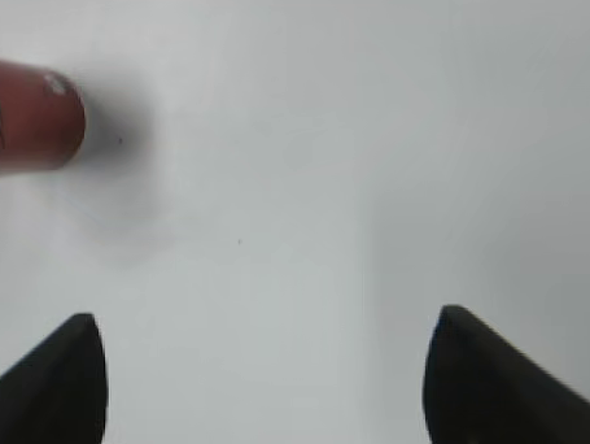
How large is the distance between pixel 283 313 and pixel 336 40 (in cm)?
14.4

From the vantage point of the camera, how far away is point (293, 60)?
12.68 inches

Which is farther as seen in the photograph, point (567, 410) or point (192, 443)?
point (192, 443)

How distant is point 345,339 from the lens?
0.342m

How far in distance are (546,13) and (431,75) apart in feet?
0.197

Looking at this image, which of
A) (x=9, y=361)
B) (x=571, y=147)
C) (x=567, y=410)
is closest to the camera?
(x=567, y=410)

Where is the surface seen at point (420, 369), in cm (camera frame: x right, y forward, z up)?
(6.7, 34.3, -7.9)

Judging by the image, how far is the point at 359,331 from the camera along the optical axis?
0.341 metres

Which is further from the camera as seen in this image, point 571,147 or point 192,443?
point 192,443

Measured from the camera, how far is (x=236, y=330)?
1.131 feet

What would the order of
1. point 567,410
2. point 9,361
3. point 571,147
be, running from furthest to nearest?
point 9,361
point 571,147
point 567,410

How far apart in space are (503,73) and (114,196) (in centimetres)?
20.8

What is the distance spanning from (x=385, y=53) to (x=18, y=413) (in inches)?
10.72

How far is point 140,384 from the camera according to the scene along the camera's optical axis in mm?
352

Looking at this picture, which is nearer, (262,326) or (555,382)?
(555,382)

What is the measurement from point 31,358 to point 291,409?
0.880ft

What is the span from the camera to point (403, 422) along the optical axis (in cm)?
34.8

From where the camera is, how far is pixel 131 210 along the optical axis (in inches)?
13.29

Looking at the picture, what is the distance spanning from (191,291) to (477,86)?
7.14 inches

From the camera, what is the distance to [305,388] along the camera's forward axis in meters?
0.348

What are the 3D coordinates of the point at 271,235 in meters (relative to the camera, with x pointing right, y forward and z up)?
(-0.012, 0.336, -0.007)

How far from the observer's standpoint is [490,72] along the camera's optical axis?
31.8cm

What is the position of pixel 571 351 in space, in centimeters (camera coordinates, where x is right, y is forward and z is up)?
(14.3, 33.7, -6.7)
